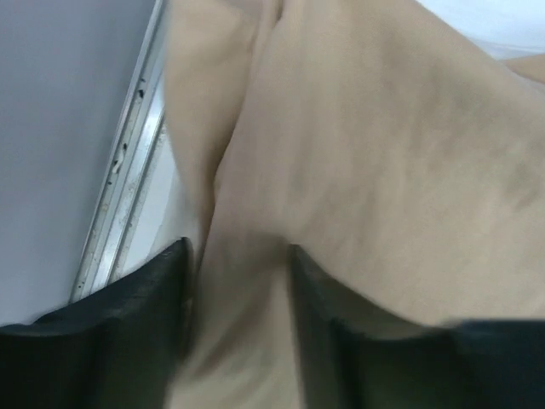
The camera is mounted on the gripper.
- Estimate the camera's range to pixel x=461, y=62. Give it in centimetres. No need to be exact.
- about 18 cm
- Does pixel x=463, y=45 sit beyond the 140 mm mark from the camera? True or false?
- true
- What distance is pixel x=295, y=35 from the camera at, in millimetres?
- about 179 mm
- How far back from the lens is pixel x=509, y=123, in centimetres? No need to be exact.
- about 19 cm
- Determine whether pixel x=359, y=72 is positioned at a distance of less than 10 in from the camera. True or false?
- true
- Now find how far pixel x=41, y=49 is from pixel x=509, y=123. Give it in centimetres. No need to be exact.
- about 23 cm
